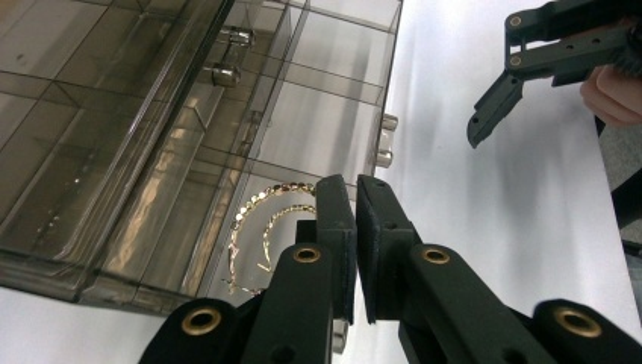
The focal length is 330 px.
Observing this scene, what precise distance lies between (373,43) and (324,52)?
4.4cm

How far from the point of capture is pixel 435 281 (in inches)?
2.49

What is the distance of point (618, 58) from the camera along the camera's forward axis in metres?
0.158

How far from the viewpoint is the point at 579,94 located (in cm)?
26.8

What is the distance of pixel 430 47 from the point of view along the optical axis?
282mm

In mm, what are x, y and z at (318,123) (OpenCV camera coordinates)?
(-2, -44, 245)

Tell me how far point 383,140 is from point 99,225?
0.144 meters

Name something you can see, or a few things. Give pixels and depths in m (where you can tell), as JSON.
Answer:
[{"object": "open drawer", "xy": [303, 163], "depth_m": 0.231}, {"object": "gold bracelet", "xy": [261, 228]}]

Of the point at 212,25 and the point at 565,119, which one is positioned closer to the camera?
the point at 212,25

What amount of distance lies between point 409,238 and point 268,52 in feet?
0.625

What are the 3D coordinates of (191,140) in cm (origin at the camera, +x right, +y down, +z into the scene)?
(-5.7, -1.8, 14.4)

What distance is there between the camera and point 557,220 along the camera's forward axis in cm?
22.2

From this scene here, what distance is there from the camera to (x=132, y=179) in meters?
0.109

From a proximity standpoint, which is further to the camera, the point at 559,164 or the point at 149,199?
the point at 559,164

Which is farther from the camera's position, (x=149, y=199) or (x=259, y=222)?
(x=259, y=222)

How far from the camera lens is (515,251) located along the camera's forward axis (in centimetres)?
21.2

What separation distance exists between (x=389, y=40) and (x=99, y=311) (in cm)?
28.5

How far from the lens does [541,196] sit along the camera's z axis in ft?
0.750
